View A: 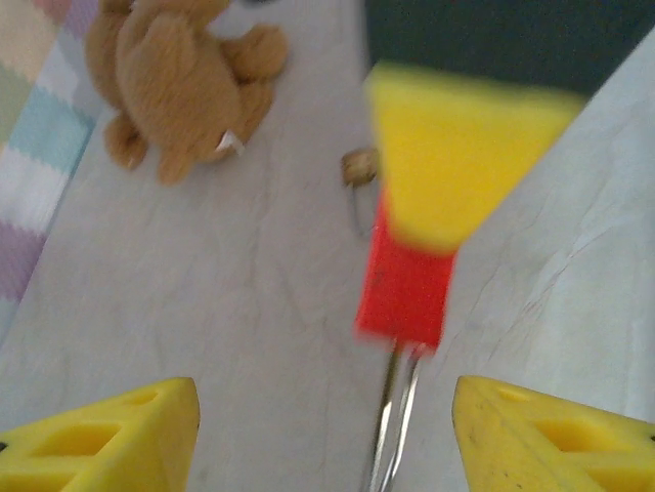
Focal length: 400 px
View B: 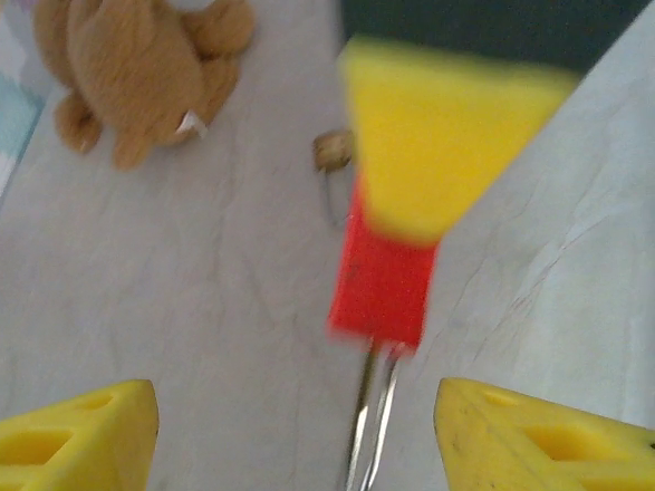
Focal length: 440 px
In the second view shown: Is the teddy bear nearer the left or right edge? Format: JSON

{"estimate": "left"}

